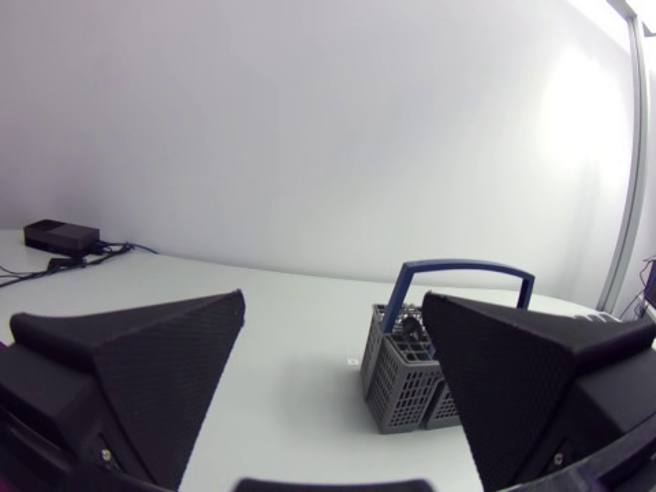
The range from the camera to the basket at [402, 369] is 304 millimeters.
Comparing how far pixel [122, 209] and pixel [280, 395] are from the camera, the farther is pixel [122, 209].
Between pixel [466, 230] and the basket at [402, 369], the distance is 677 millimeters.
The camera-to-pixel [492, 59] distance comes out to 720 millimeters.
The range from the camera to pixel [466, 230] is 864 millimeters.
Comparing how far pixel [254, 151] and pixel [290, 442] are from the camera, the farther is pixel [254, 151].
